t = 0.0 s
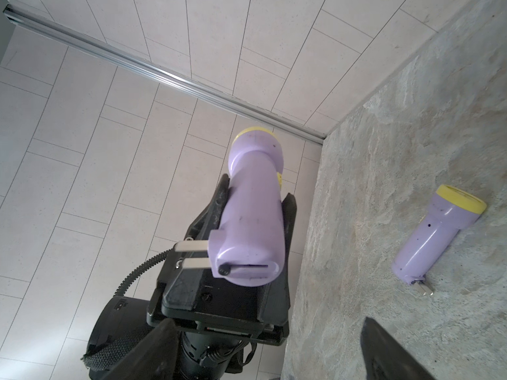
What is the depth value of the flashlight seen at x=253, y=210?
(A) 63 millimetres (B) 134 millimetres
(B) 134 millimetres
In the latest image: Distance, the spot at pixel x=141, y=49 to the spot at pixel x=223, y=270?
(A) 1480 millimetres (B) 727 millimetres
(B) 727 millimetres
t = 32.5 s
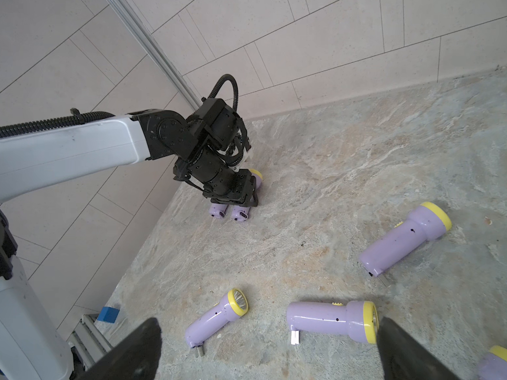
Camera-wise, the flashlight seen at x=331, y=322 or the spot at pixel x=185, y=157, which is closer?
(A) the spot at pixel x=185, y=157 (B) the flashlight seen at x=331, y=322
(B) the flashlight seen at x=331, y=322
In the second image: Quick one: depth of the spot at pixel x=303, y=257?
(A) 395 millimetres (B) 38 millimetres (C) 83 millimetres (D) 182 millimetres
(A) 395 millimetres
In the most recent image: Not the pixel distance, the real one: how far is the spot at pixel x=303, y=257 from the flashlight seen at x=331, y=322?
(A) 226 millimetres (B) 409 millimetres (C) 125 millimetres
(C) 125 millimetres
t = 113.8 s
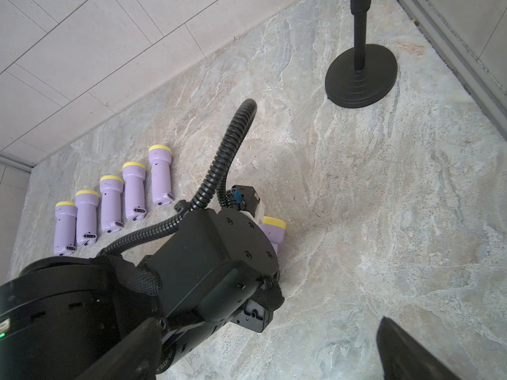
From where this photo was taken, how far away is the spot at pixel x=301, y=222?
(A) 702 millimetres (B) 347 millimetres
(B) 347 millimetres
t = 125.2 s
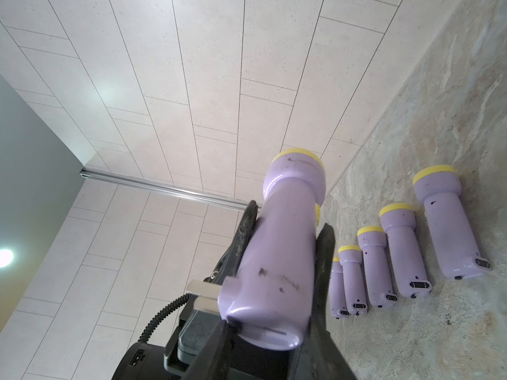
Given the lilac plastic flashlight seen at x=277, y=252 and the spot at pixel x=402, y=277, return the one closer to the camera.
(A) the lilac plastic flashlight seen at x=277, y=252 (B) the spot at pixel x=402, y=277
(A) the lilac plastic flashlight seen at x=277, y=252
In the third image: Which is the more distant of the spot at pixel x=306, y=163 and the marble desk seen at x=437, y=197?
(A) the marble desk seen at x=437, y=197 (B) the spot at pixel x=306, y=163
(B) the spot at pixel x=306, y=163
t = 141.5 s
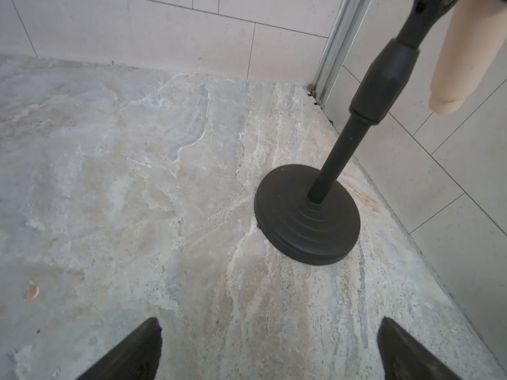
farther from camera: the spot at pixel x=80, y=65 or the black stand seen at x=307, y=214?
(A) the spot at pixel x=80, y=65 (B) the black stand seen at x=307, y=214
(A) the spot at pixel x=80, y=65
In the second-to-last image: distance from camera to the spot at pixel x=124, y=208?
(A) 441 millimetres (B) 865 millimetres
(B) 865 millimetres
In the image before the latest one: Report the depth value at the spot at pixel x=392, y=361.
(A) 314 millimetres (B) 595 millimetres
(A) 314 millimetres
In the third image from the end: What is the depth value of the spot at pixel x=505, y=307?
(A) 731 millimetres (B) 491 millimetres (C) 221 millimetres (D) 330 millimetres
(C) 221 millimetres
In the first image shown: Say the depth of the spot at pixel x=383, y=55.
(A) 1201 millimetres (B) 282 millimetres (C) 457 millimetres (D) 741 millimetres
(C) 457 millimetres
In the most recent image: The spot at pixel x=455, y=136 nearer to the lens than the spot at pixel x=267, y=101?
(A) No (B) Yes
(B) Yes
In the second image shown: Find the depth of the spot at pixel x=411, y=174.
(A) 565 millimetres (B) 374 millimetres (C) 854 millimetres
(B) 374 millimetres
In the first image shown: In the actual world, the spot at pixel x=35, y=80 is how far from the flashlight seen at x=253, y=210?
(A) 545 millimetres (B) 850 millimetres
(B) 850 millimetres
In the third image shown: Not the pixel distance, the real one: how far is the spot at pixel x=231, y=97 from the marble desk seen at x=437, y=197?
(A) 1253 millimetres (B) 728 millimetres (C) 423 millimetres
(C) 423 millimetres
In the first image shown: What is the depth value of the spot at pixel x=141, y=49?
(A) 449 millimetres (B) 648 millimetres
(B) 648 millimetres
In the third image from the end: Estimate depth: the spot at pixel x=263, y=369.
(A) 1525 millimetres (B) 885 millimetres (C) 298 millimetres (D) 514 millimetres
(C) 298 millimetres
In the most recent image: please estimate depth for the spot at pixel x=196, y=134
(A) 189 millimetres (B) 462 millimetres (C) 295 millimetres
(C) 295 millimetres
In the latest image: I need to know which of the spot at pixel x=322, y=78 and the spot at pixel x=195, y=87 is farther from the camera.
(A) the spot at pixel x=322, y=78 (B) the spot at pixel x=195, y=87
(A) the spot at pixel x=322, y=78
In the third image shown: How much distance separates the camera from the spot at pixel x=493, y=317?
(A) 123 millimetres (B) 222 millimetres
(B) 222 millimetres
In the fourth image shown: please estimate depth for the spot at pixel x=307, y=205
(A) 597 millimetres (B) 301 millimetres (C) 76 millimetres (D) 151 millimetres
(D) 151 millimetres
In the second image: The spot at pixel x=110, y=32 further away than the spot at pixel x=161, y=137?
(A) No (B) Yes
(B) Yes
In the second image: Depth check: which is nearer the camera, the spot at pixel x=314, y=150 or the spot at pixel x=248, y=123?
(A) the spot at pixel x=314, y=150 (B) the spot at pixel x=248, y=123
(A) the spot at pixel x=314, y=150
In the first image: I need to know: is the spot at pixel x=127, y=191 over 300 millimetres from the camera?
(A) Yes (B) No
(A) Yes
